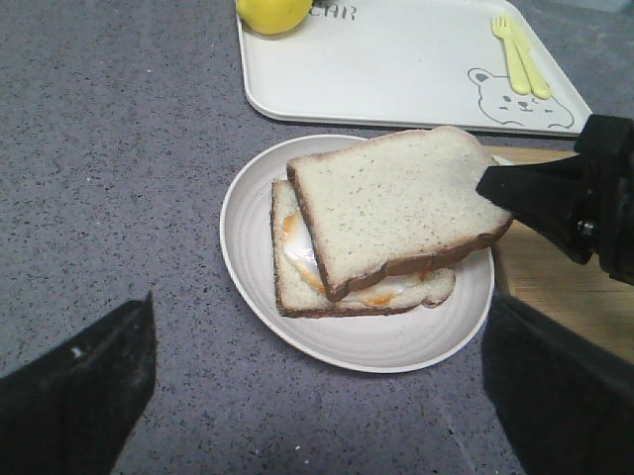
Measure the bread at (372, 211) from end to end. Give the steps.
True span ≈ 12.3 cm
Edge pixels: (310, 231), (479, 178)
Apparent span = sqrt((479 - 310)^2 + (231 - 178)^2) = 177 px
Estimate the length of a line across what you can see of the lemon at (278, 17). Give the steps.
True span ≈ 6.5 cm
Edge pixels: (241, 17), (304, 17)
Apparent span = 304 - 241 = 63 px
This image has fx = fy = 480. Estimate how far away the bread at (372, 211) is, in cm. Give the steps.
Distance = focal length * true span / apparent span = 480 * 12.3 / 177 = 33.4 cm
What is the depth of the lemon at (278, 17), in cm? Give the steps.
Distance = focal length * true span / apparent span = 480 * 6.5 / 63 = 49.5 cm
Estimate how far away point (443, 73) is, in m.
0.54
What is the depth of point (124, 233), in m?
0.33
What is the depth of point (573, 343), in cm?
8.4
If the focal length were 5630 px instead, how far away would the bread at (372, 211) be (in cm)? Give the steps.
Distance = focal length * true span / apparent span = 5630 * 12.3 / 177 = 391.2 cm
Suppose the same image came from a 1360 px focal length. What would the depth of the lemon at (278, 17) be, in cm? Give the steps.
Distance = focal length * true span / apparent span = 1360 * 6.5 / 63 = 140.3 cm
